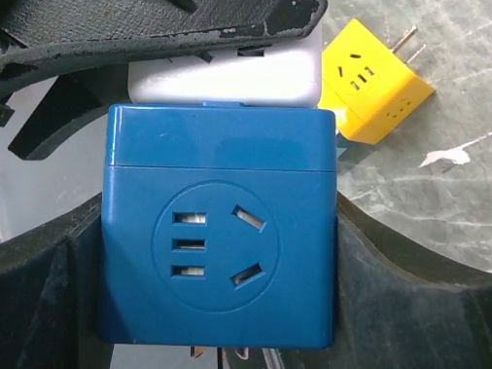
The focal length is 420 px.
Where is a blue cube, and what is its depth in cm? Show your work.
Pixel: (220, 198)
Endpoints: (102, 221), (335, 228)
Span in the image = sqrt((335 - 102)^2 + (228 - 221)^2) = 233 px
Actual span ≈ 5.7 cm
Distance from the camera = focal length * actual span / span in the image = 420 * 5.7 / 233 = 10.3 cm
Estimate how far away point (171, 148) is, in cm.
10.4
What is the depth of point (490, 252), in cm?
27.2
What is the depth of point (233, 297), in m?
0.101
